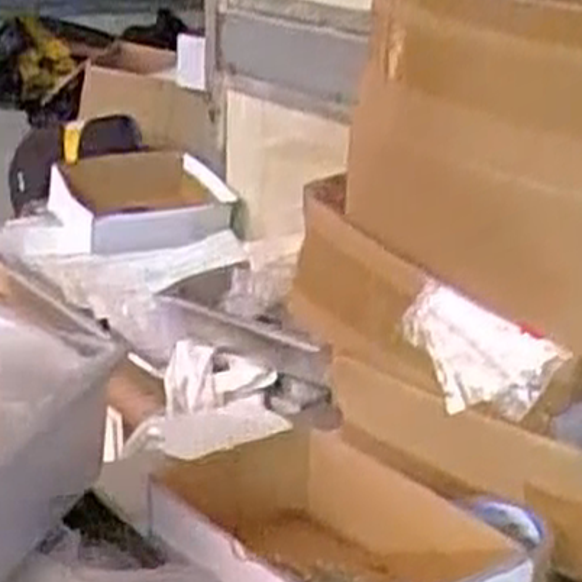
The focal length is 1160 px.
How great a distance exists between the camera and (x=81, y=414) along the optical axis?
86.3 centimetres

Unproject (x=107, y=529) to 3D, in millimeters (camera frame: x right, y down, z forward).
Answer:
(-147, 190, 911)

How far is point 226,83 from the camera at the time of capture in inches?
68.12

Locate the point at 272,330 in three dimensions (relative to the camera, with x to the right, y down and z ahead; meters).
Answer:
(-0.020, 0.044, 1.278)

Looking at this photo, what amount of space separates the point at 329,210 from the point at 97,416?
0.311 metres

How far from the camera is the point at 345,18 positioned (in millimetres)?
1627

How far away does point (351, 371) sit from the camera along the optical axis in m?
1.078

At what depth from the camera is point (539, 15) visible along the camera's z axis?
0.843 meters

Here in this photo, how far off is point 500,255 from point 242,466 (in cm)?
26.4

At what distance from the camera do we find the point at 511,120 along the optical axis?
33.79 inches

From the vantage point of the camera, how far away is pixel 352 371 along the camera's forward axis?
1.074m

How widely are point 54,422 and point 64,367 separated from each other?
4.5cm

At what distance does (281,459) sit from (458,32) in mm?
356

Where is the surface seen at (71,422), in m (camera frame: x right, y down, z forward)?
(-0.162, 0.097, 0.850)

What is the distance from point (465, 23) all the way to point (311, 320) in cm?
33.1

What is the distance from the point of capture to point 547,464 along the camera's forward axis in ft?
2.973

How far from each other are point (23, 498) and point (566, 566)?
16.84 inches

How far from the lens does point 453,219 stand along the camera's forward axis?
3.112 ft
